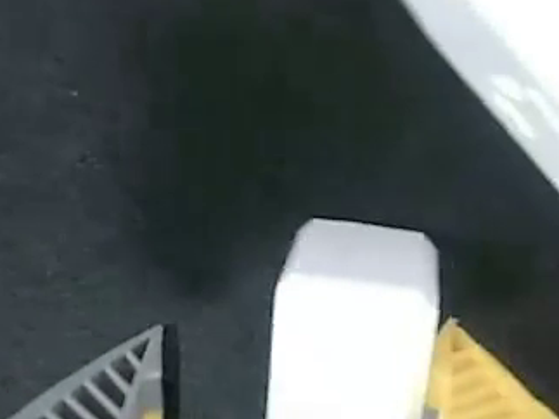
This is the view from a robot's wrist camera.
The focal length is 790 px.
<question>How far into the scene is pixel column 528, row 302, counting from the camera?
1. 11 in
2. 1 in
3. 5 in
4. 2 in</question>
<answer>3</answer>
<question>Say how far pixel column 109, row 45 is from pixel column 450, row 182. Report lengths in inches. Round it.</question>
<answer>2 in</answer>
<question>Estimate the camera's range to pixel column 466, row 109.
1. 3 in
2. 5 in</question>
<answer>2</answer>
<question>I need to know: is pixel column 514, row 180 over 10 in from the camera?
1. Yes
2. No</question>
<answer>2</answer>
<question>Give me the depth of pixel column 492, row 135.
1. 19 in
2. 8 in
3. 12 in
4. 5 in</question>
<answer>4</answer>
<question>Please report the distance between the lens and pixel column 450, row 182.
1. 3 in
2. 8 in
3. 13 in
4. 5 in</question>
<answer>4</answer>
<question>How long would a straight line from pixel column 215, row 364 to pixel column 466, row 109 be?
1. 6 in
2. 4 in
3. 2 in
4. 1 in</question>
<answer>3</answer>
